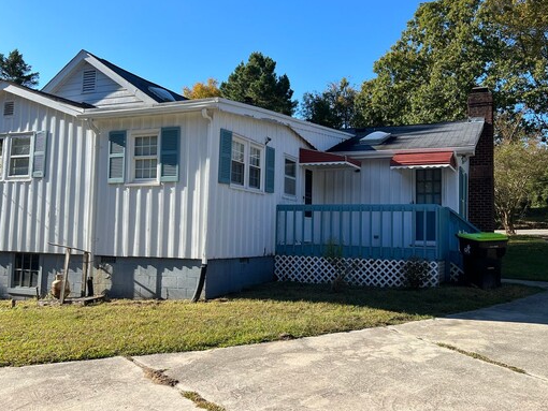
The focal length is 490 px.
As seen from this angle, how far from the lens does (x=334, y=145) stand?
14.8 m

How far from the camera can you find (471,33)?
29.0 m

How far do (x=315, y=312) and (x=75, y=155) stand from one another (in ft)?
19.9

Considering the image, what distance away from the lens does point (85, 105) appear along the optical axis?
1169 centimetres

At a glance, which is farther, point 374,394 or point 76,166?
point 76,166

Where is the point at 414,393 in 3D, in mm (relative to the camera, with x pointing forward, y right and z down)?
(4336, 1215, 1633)

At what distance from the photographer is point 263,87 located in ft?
111

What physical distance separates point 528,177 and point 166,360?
78.0 ft

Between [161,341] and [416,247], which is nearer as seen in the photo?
[161,341]

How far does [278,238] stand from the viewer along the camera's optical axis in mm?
11332

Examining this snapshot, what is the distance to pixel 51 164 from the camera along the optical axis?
34.2 feet

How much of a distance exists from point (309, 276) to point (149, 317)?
4.28 meters

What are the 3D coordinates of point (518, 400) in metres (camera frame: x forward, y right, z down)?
(4.16, 2.02, 1.62)

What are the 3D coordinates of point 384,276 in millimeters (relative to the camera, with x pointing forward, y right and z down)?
(10303, 2278, 1469)

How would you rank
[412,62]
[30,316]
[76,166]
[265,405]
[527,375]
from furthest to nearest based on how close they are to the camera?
[412,62] > [76,166] > [30,316] > [527,375] > [265,405]

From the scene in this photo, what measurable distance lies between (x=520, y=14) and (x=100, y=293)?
35509 mm

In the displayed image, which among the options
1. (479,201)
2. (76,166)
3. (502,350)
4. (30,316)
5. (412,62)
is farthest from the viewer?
(412,62)

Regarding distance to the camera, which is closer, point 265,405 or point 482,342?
point 265,405

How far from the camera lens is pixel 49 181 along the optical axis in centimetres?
1039

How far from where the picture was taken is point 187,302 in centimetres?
889

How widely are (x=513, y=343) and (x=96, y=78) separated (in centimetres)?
1192

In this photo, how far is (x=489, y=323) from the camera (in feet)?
23.9

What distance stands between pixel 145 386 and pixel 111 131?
655cm
